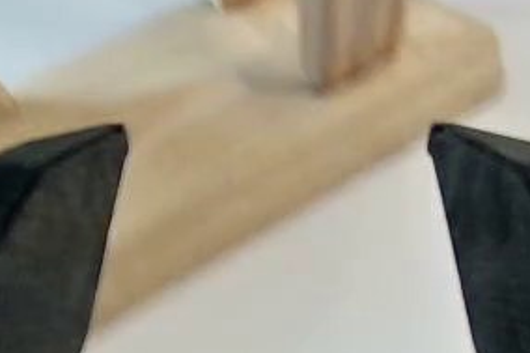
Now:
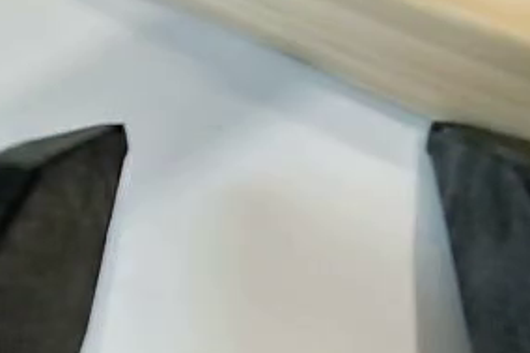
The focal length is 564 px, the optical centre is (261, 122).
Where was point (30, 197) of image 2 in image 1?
on the gripper
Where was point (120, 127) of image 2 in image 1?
on the gripper
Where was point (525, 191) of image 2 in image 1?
on the gripper
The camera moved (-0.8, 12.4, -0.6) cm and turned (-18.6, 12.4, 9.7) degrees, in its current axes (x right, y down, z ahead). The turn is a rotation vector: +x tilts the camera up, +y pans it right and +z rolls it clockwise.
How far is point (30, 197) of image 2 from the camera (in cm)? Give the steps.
Same point in image 1: it moves with the camera, so can't triangulate
Depth by eye: about 6.8 cm
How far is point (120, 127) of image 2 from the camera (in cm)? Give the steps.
Same point in image 1: it moves with the camera, so can't triangulate
Depth by eye: about 9.8 cm
